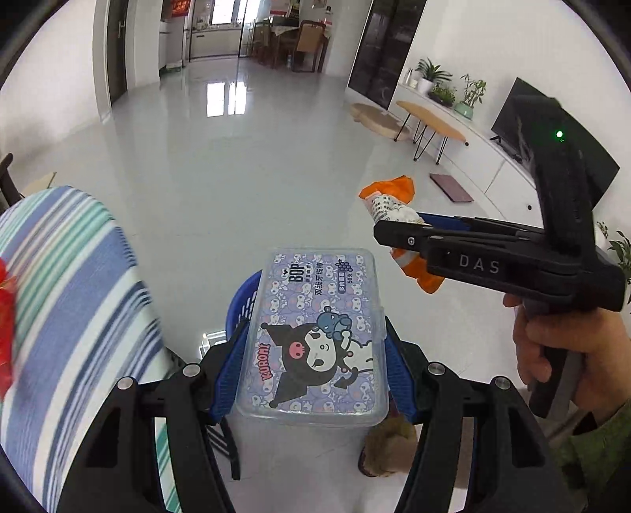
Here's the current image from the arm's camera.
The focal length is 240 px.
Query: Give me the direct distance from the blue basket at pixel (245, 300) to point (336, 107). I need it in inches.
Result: 82.0 inches.
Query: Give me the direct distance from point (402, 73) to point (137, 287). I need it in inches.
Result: 93.9 inches.
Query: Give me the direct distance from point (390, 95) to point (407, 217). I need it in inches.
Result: 89.4 inches.
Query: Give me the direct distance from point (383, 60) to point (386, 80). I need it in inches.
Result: 9.4 inches.
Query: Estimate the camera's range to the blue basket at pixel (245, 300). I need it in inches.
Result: 15.6 inches.
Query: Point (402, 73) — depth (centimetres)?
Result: 154.2 centimetres.
